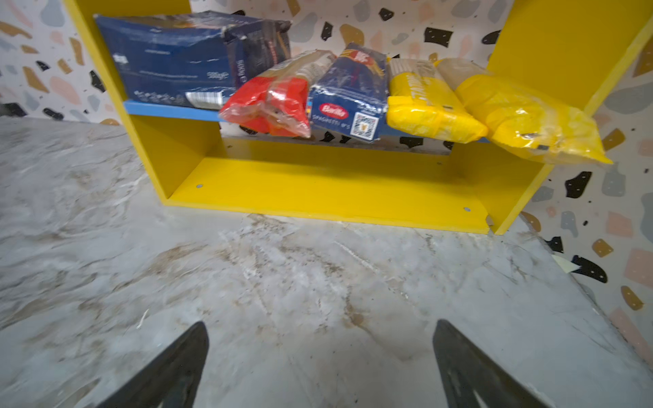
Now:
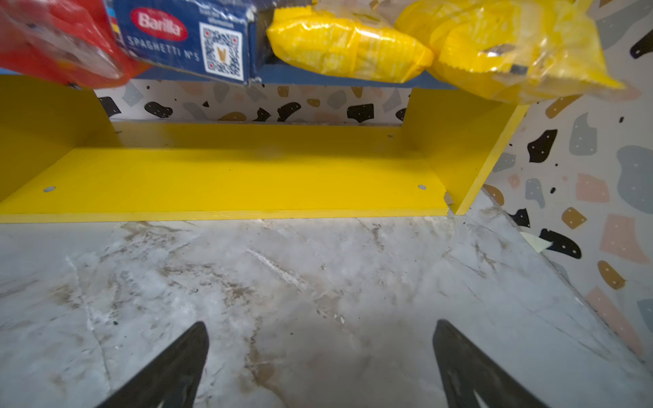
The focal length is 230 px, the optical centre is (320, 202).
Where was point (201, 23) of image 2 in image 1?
[357, 112]
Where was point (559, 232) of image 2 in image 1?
[588, 259]
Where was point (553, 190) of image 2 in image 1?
[586, 223]
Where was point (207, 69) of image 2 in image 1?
[352, 133]
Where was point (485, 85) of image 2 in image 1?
[521, 152]
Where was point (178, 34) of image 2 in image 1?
[341, 115]
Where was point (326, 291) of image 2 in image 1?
[393, 276]
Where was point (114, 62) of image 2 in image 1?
[308, 129]
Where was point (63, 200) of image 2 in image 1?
[209, 194]
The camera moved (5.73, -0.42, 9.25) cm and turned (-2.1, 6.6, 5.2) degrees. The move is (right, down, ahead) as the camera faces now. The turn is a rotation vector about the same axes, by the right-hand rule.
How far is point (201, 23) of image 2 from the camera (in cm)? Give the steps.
Match in image 1: (357, 112)
Lens distortion: small, but non-square pixels can throw off triangulation
Estimated depth ≈ 10.7 cm
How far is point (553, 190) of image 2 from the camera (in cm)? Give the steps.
Match in image 1: (586, 223)
Lens distortion: small
With the camera's turn undone = (586, 223) rotated by (2.1, -6.6, -5.2) degrees = (531, 192)
Disparity in x = 531 − 553 = -22 px
Pixels from centre = 531 − 320 = 211 px
Depth = (focal length × move right − pixels from centre × move ahead) ÷ disparity = (230 × 5.73 − 211 × 9.25) ÷ (-22) = (1317.9 − 1951.75) ÷ (-22) = -633.85 ÷ (-22) = 28.8 cm
